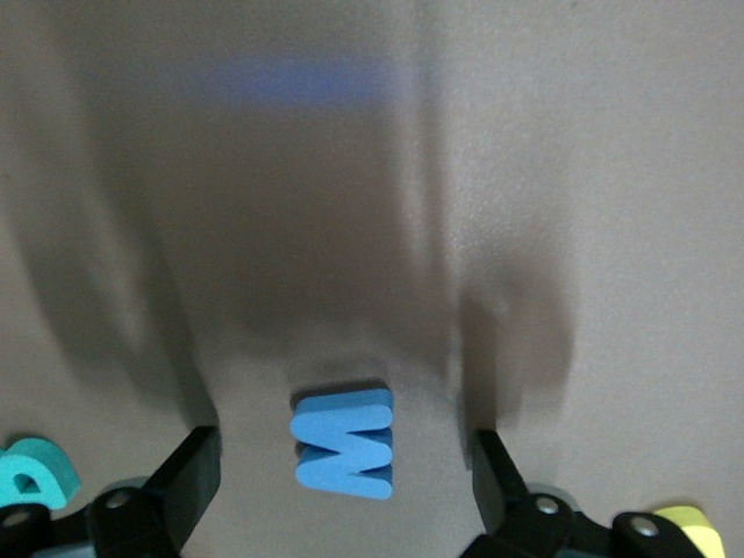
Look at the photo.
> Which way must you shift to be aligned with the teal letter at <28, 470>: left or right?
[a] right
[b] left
b
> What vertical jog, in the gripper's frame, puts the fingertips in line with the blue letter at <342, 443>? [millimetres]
up 15mm
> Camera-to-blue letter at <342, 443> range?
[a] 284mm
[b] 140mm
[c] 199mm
b
